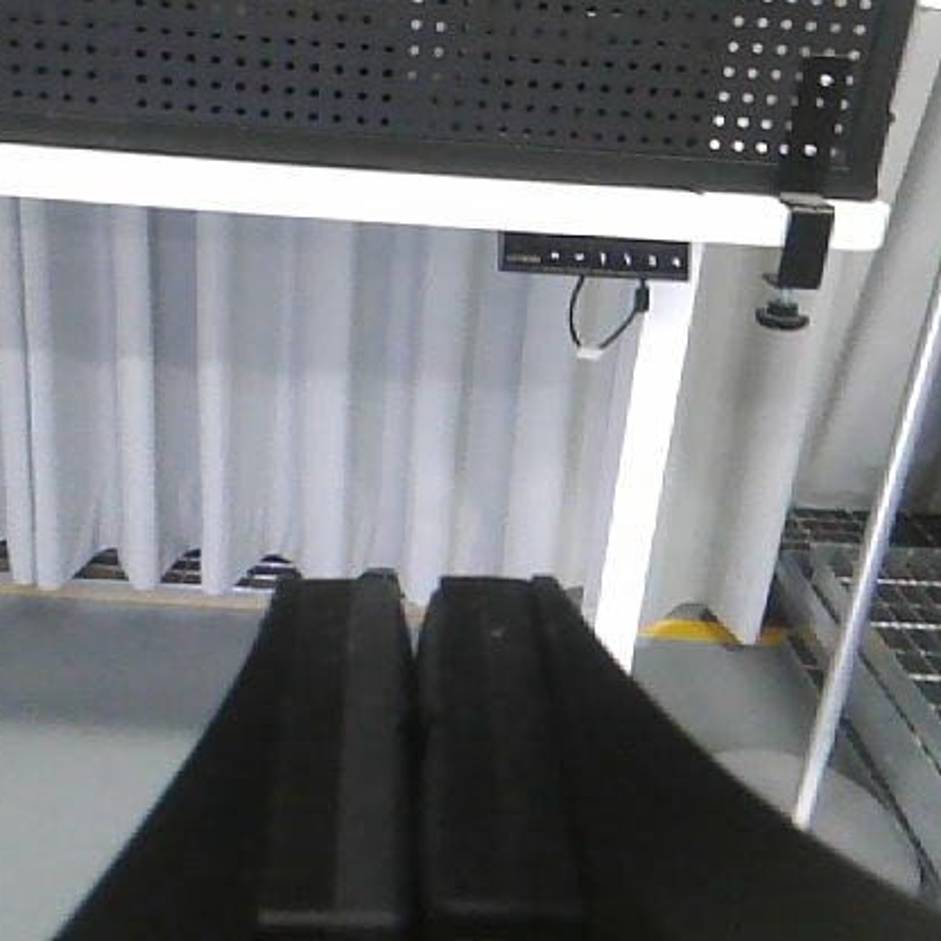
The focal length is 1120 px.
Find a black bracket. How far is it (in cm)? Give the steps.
Position in the image: (804, 173)
Opposite edges: (785, 328), (828, 58)
Apparent span = sqrt((828 - 785)^2 + (328 - 58)^2) = 273 px
Real span: about 18.4 cm
Depth = focal length * real span / apparent span = 1120 * 18.4 / 273 = 75.5 cm
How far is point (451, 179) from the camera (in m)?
0.769
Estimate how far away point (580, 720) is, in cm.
8.7
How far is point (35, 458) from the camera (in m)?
1.595
